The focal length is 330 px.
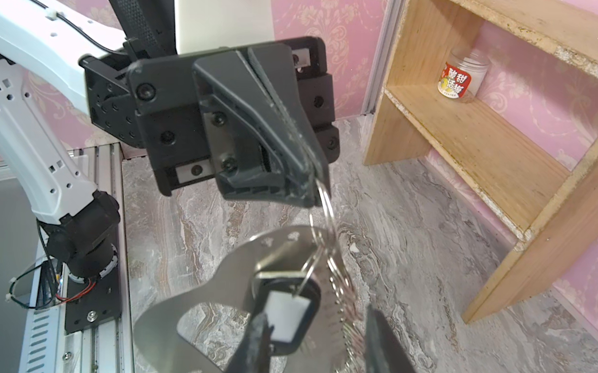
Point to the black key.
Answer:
[291,314]

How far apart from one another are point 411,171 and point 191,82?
768mm

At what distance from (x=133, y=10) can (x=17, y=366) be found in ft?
1.662

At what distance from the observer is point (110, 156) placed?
766 millimetres

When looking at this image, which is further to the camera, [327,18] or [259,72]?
[327,18]

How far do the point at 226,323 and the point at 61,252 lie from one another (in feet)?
0.820

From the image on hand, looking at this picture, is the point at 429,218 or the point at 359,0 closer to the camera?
the point at 429,218

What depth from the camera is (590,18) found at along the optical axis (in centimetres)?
43.4

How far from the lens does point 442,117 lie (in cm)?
61.9

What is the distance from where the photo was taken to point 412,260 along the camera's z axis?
657 mm

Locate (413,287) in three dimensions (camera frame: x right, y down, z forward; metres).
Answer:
(0.212, 0.170, 0.616)

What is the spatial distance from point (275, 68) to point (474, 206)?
772 millimetres

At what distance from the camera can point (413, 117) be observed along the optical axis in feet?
2.004

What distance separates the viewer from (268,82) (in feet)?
0.441

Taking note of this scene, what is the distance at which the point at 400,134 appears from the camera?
2.613ft

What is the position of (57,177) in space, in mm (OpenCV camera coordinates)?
(-303, -14, 431)

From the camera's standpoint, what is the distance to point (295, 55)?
178mm

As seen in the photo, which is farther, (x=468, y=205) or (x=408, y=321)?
(x=468, y=205)

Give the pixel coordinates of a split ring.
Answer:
(322, 195)
